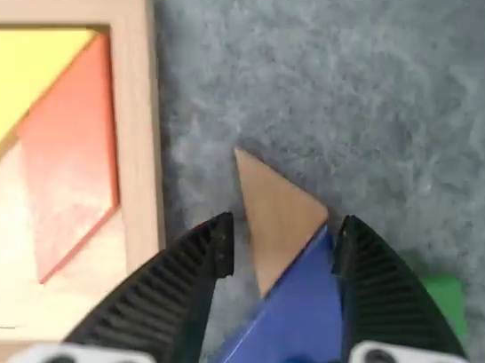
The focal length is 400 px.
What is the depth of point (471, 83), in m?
0.115
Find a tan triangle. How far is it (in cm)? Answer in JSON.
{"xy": [274, 203], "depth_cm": 11.8}
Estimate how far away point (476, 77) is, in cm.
11.5
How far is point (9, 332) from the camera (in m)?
0.128
